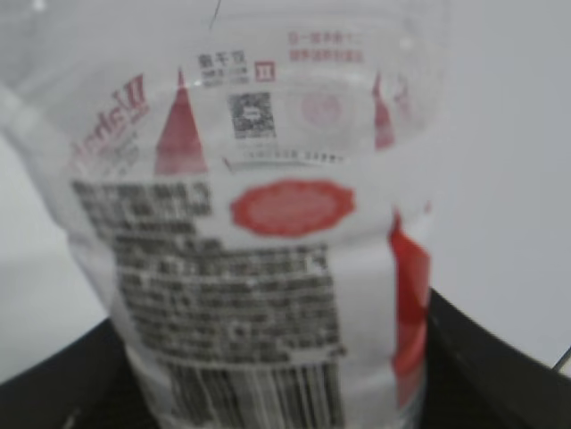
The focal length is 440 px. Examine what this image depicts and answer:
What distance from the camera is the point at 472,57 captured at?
0.839 ft

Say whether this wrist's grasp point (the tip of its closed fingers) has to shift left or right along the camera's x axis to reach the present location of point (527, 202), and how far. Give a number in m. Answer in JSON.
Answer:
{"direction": "right", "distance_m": 0.135}

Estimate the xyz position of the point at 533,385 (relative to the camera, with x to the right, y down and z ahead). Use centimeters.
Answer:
(3.6, 2.7, 6.5)

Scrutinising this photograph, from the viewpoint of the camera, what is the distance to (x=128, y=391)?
7.6cm

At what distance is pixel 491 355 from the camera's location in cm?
7.5

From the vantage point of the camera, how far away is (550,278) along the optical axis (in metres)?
0.244

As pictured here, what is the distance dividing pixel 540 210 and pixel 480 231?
0.109 ft

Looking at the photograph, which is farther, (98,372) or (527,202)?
(527,202)

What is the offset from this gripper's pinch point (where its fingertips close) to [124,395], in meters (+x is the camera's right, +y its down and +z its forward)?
(-0.026, 0.008, -0.047)

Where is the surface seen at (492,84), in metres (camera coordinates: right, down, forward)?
(0.117, -0.065, 0.251)

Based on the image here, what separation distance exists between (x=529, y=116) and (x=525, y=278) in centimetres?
9.1

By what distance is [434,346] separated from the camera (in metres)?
0.079

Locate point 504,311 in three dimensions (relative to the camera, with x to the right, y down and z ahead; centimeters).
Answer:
(12.8, 6.6, 26.0)

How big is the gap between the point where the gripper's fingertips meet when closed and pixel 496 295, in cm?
19.0

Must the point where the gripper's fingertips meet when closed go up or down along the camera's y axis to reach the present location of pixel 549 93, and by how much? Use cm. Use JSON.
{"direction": "up", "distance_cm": 8.1}

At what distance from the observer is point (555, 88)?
233mm

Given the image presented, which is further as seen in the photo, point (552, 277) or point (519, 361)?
point (552, 277)

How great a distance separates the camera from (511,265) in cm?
25.5

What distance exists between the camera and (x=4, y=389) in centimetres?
6.6

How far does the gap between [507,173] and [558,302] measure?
76 millimetres

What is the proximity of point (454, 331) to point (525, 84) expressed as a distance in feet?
0.676

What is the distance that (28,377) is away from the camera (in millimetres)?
70

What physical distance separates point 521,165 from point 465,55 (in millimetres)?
71
